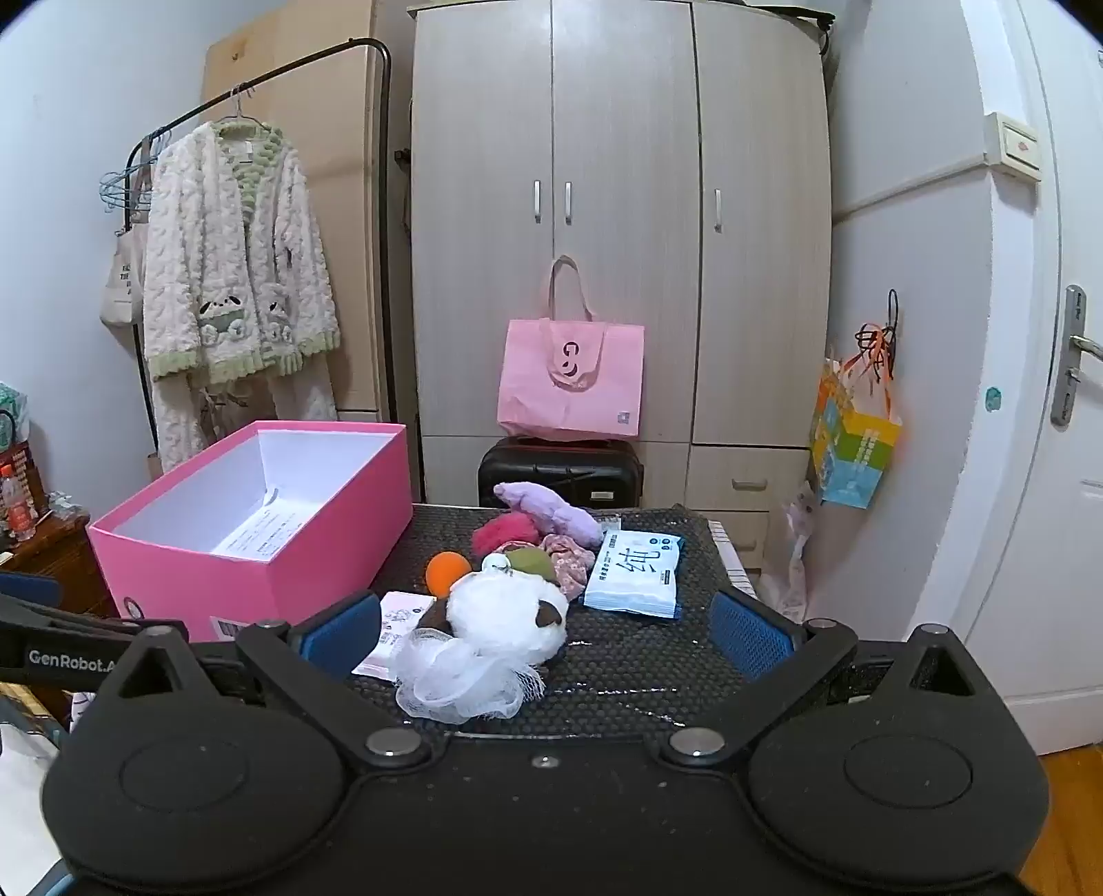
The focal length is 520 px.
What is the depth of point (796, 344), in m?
1.139
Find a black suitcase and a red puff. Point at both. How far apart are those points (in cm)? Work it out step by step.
Black suitcase: at (562, 473), depth ≈ 108.7 cm
Red puff: at (505, 531), depth ≈ 46.6 cm
Offset in the image plane ≈ 9.6 cm
Depth offset = 108.7 − 46.6 = 62.1 cm
Total distance = √(offset in the image plane² + depth offset²) = √(9.6² + 62.1²) = 62.8 cm
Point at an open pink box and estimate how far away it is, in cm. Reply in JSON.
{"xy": [290, 559], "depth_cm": 31.0}
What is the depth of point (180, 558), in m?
0.288
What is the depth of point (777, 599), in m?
1.259
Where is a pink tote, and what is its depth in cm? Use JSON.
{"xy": [573, 376], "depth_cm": 111.2}
